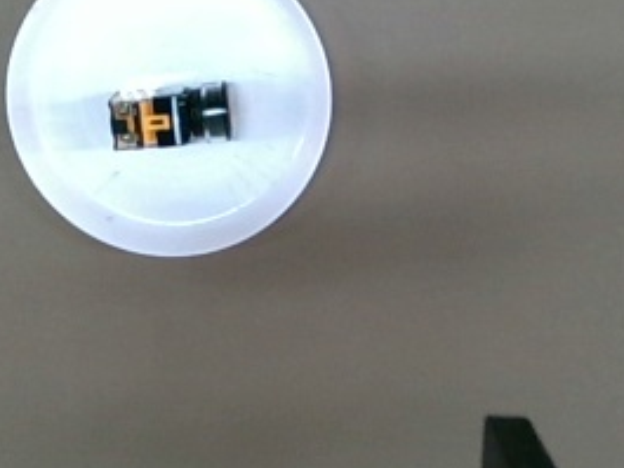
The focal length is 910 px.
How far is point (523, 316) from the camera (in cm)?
56.1
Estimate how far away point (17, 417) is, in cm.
57.1
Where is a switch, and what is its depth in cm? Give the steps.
Position in the image: (173, 118)
Edges: (113, 125), (229, 110)
Size in pixels = sqrt((229 - 113)^2 + (125 - 110)^2) = 117 px
Physical size ≈ 6.6 cm
Distance = focal length * physical size / size in pixels = 910 * 6.6 / 117 = 51.3 cm
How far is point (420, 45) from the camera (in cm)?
53.2
